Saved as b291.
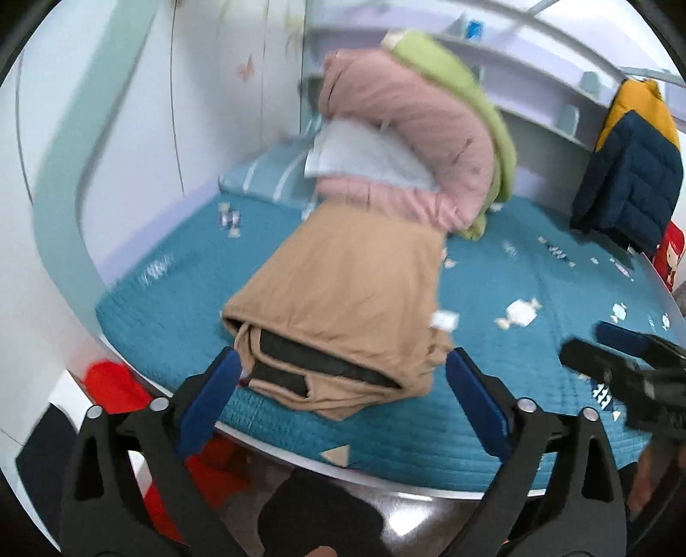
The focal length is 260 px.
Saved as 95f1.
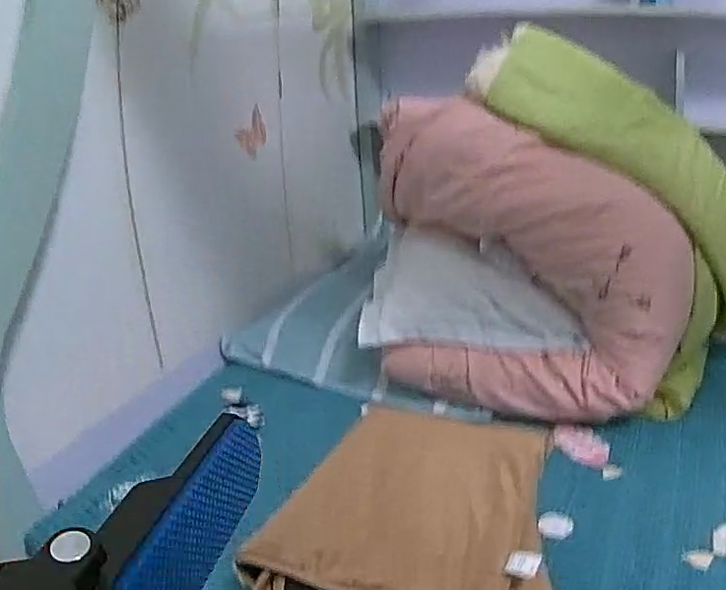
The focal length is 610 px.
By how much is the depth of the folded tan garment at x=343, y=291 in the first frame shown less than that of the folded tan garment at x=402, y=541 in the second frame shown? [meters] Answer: 0.198
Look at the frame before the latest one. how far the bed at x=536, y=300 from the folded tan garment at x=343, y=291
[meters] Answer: 0.487
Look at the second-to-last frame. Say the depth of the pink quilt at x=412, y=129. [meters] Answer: 0.537
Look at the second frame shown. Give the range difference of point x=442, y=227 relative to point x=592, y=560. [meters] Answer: 0.330
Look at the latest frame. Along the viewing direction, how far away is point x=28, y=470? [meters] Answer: 0.681
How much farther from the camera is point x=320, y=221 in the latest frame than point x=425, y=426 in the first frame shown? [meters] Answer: 1.000
